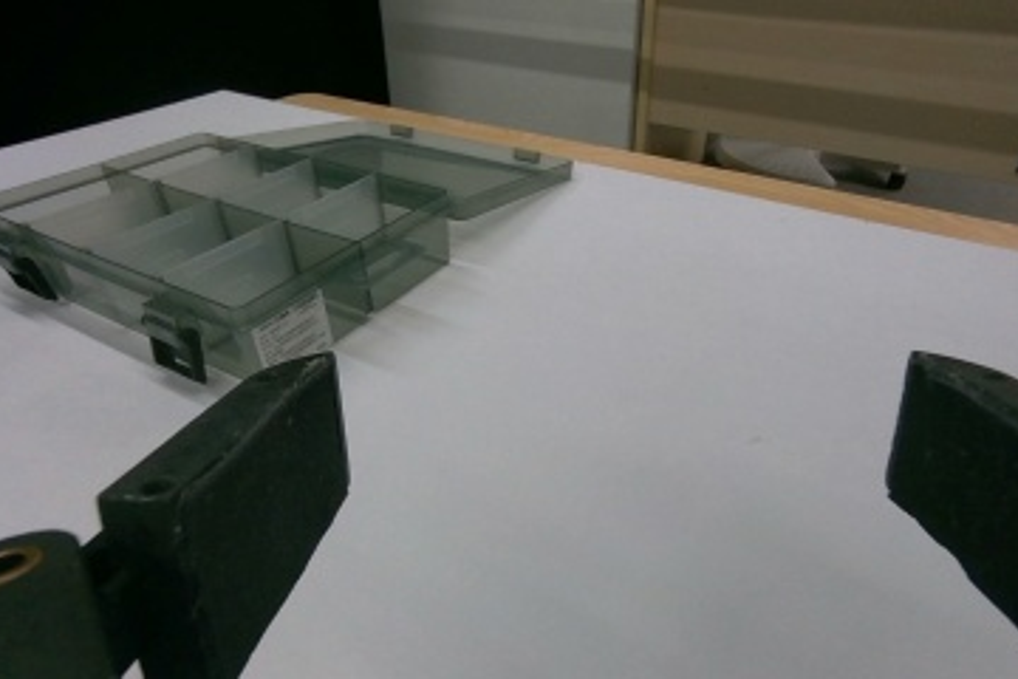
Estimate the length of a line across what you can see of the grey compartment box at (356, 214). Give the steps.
Physical size ≈ 28.9 cm
Edges: (70, 299), (547, 158)
Size in the image = √((547 - 70)² + (299 - 158)²) = 497 px
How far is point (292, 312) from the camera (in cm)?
24.0
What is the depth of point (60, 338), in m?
0.276
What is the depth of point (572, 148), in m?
0.534
